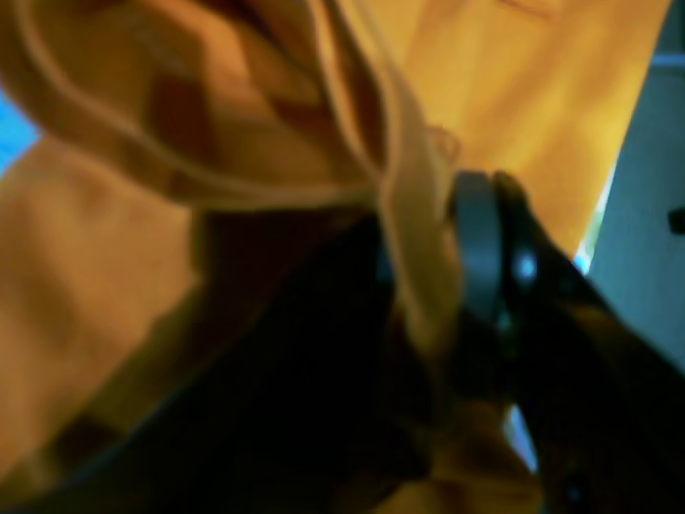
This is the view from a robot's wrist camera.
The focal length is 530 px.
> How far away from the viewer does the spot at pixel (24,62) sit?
Approximately 0.122 metres.
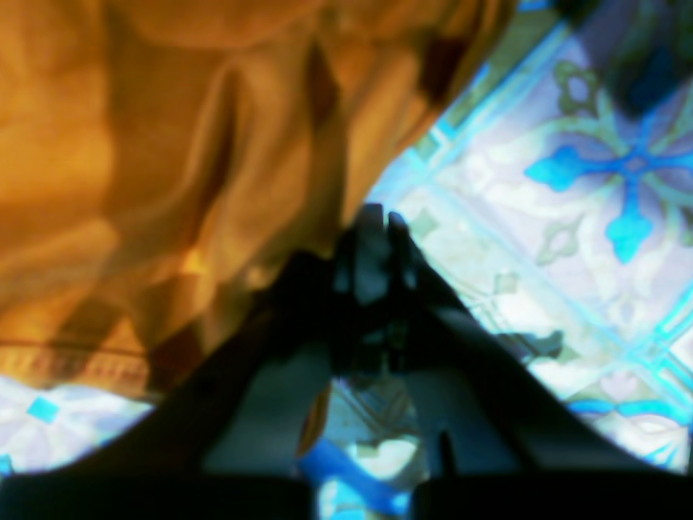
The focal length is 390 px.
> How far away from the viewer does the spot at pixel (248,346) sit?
Approximately 0.074 metres.
